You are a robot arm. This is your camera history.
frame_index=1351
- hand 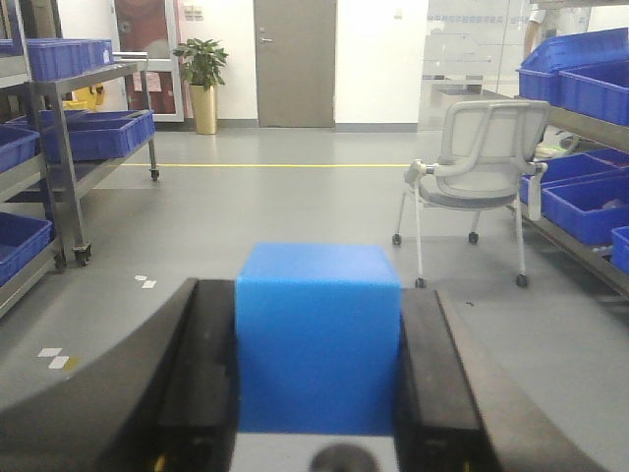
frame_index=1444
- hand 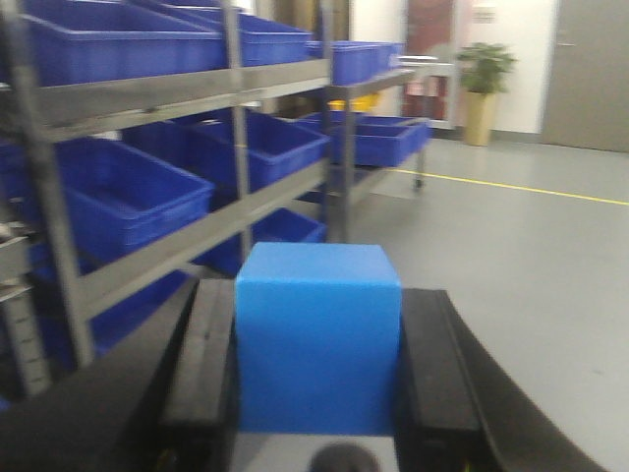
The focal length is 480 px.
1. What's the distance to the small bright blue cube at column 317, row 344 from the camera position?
Approximately 9.8 cm.
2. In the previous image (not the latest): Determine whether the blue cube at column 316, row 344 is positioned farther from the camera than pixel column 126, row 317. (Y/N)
N.
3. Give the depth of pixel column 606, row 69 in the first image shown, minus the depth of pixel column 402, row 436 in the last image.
208.0 cm.
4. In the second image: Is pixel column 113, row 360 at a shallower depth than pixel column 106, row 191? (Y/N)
Y.
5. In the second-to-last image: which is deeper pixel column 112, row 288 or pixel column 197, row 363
Pixel column 112, row 288.
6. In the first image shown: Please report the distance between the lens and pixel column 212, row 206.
Approximately 313.2 cm.
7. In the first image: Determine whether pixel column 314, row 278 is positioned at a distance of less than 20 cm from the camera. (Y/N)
Y.
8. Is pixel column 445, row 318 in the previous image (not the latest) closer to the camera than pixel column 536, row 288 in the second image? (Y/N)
Y.
